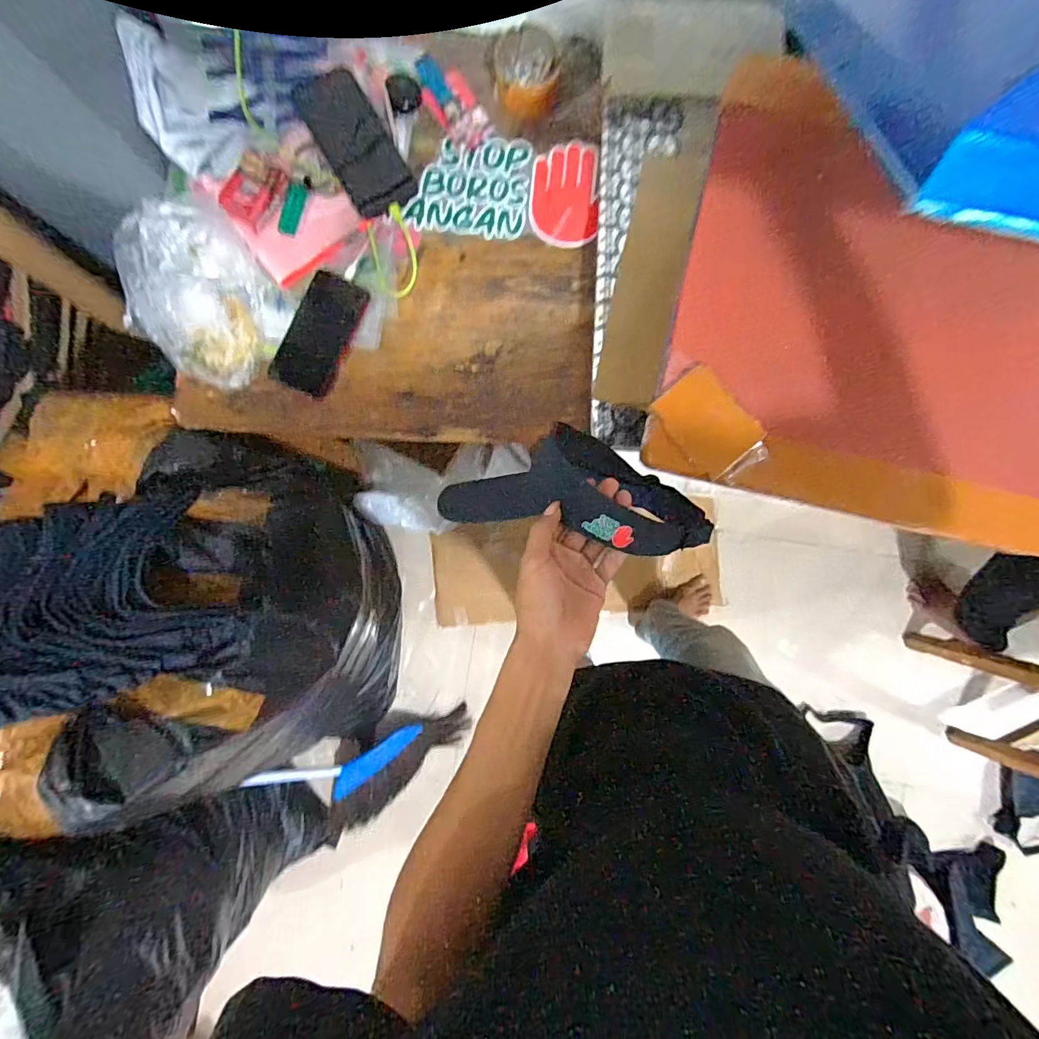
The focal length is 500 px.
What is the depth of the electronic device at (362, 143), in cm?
57.7
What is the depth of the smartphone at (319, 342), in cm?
62.1
